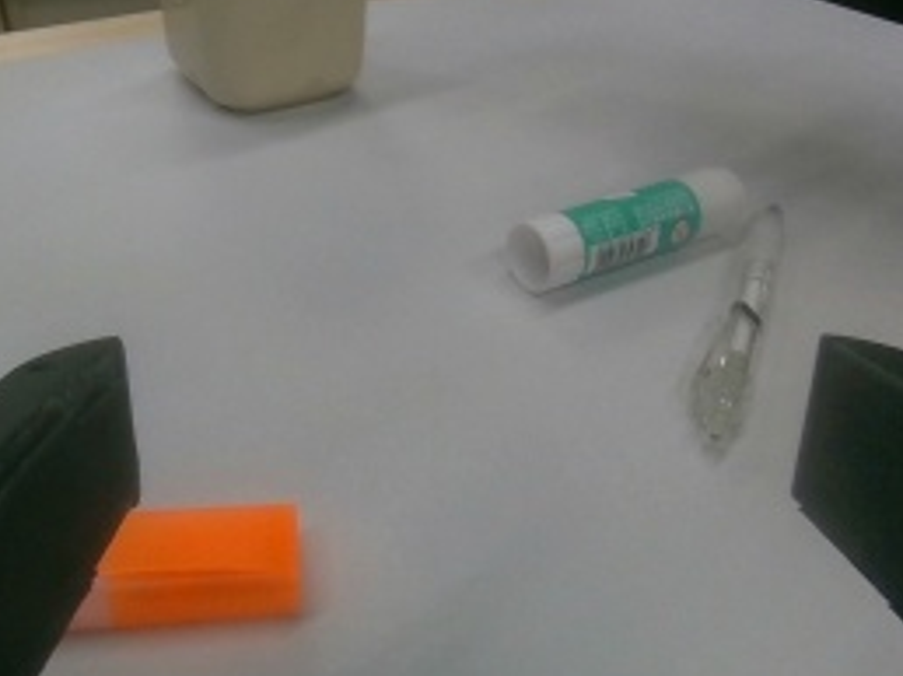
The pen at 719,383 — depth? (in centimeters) Roughly 22.9 centimeters.
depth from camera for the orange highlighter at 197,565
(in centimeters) 16.4 centimeters from the camera.
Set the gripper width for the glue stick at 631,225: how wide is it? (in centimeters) 2.5 centimeters, roughly.
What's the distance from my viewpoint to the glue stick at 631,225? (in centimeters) Approximately 26.7 centimeters.
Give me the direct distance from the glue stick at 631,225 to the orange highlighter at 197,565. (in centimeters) I'd say 18.4 centimeters.
